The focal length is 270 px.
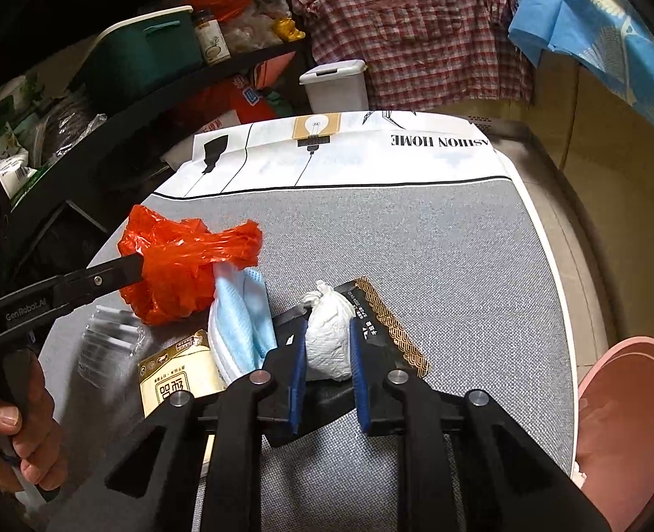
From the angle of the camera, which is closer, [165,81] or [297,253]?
[297,253]

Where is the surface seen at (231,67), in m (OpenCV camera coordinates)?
(-0.208, -0.430, 0.430)

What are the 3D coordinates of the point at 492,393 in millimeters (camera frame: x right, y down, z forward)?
(75, 58, 93)

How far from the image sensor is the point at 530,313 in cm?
10.9

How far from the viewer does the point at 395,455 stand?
0.091 m

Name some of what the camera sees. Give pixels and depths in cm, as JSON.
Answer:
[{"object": "tissue wad", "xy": [330, 341], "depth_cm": 11.2}]

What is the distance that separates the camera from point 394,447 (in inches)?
3.70

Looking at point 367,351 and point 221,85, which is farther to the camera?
point 221,85

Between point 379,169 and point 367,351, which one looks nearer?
point 367,351

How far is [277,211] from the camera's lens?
0.741ft

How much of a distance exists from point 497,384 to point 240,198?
10.38 inches

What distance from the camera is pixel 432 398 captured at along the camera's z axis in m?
0.066

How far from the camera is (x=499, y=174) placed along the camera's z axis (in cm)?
18.2

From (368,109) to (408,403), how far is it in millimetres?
1021

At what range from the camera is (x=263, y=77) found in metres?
0.605

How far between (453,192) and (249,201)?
0.186 m

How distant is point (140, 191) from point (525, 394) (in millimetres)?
615

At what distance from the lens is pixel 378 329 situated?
13.1 cm
